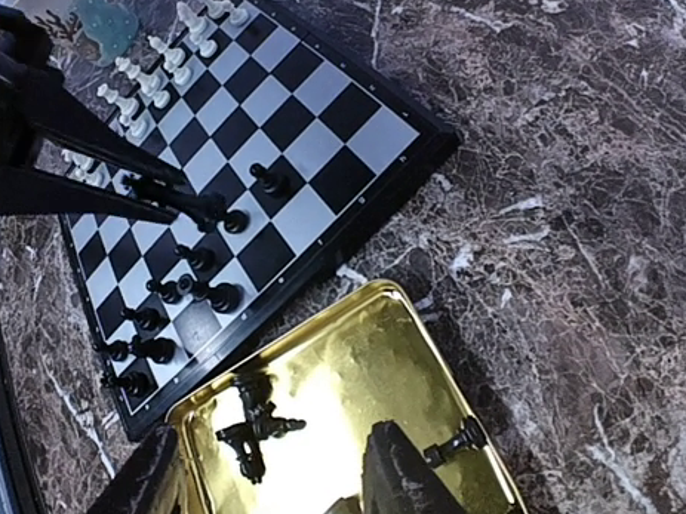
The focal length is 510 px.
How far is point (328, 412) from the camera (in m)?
0.250
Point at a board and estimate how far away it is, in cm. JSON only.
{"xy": [283, 102], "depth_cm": 33.7}
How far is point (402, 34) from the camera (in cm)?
32.2
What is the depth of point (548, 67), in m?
0.252
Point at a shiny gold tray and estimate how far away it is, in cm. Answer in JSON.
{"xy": [363, 365], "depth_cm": 25.0}
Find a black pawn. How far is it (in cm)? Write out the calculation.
Pixel: (274, 184)
Edge pixels: (249, 172), (287, 190)
Size in the image = √((287 − 249)² + (190 − 172)²) = 42 px
Actual size ≈ 2.6 cm
Distance from the camera = focal length × actual size ÷ size in the image = 510 × 2.6 ÷ 42 = 31.6 cm
